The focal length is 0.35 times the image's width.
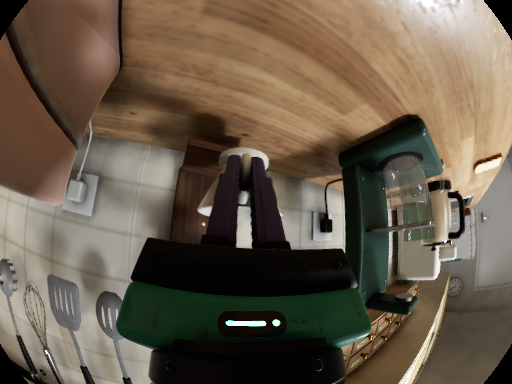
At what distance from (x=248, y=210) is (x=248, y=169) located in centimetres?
11.1

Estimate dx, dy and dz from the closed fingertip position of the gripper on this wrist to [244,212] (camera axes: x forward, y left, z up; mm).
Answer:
(84, 6, -55)

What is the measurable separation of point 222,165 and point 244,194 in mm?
90

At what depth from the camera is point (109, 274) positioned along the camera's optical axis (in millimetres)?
242

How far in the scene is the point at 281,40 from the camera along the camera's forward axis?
126 mm

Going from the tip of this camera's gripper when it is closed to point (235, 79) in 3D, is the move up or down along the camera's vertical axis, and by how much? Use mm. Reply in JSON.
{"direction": "up", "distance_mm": 105}

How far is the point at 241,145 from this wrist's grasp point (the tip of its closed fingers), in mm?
183

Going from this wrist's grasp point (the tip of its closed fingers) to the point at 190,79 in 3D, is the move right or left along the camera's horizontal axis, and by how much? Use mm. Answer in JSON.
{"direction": "left", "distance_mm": 69}

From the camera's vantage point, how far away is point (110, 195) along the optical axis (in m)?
0.277

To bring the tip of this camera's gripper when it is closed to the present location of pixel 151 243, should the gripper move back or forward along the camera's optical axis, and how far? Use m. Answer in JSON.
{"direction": "back", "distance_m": 0.109}

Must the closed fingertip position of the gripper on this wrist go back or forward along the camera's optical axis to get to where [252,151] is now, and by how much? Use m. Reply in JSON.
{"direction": "forward", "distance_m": 0.031}

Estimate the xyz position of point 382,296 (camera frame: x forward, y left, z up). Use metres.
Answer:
(0.243, -0.243, -0.201)

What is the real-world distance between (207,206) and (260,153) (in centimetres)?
8.5

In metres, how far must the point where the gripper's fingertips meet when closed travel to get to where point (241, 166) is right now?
0.018

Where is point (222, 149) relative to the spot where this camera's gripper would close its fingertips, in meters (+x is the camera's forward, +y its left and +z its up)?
(0.091, 0.039, 0.037)

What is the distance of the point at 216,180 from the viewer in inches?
7.63

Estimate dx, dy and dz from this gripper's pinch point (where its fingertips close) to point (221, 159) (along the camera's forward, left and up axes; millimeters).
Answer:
(44, 31, 13)

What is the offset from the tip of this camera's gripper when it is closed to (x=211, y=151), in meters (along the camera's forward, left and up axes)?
(0.089, 0.055, 0.034)

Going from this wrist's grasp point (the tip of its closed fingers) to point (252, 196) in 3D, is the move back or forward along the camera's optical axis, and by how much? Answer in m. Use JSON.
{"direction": "back", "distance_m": 0.052}

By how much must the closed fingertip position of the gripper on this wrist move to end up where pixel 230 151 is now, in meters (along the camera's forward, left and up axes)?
(0.032, 0.019, 0.020)
